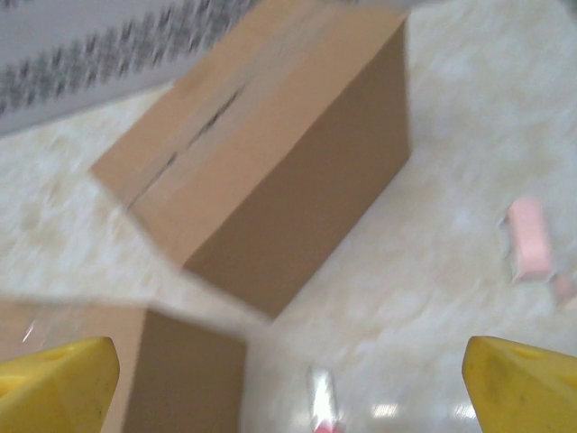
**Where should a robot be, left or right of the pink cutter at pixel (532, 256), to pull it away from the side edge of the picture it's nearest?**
left

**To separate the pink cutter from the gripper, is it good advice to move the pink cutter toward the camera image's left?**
no

